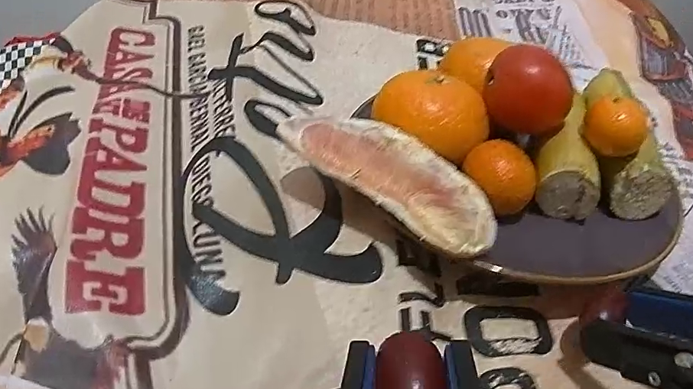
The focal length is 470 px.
Q1. Measure longest side of the peeled pomelo segment.
A: 96 millimetres B: 61 millimetres
A1. A

Q2. How far back from the lens is the fruit plate?
A: 60 millimetres B: 215 millimetres C: 141 millimetres D: 92 millimetres
A2. B

